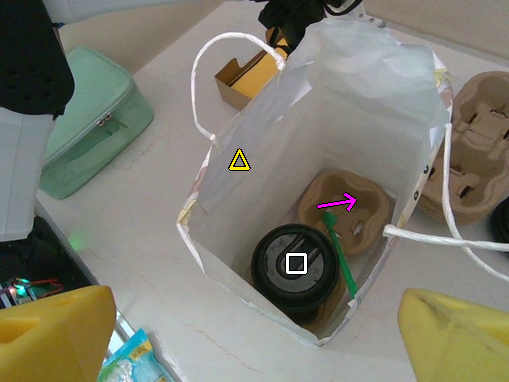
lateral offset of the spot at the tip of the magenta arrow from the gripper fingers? right by 0.137 m
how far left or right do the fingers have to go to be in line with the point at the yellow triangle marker left by 0.014 m
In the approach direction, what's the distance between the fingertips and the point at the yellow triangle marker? 0.169 m
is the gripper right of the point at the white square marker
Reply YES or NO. NO
